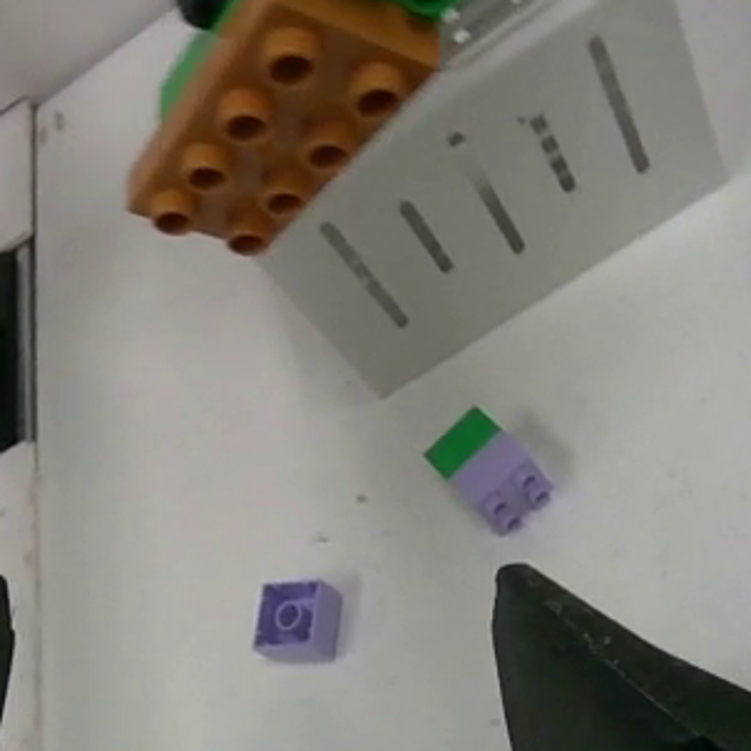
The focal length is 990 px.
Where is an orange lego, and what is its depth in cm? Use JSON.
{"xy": [317, 60], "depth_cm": 14.9}
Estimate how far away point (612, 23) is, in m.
0.366
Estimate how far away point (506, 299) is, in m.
0.462
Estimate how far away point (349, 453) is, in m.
0.491
